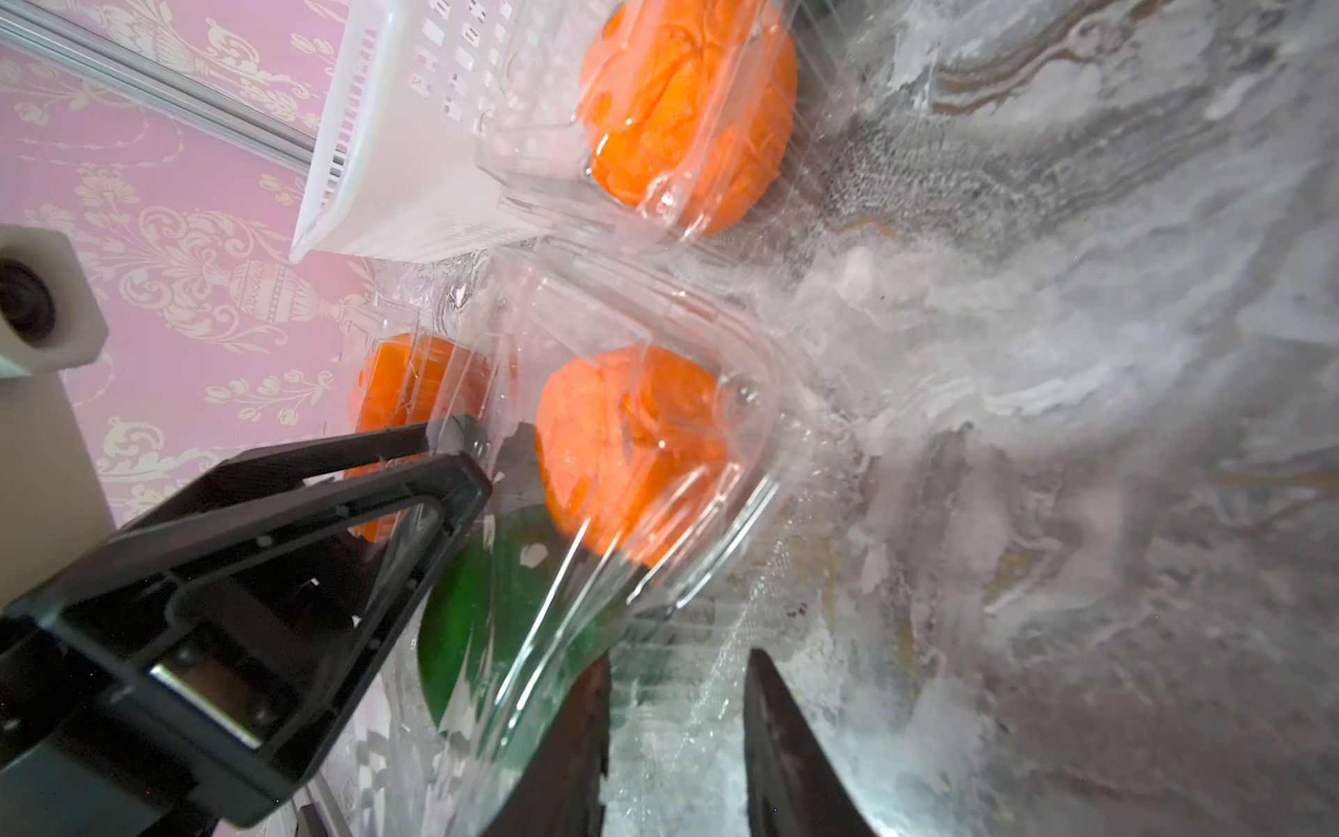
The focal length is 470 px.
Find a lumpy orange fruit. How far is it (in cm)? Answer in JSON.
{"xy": [667, 47], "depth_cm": 12.7}
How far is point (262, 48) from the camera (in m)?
0.57
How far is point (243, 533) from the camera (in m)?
0.10
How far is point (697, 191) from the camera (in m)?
0.14
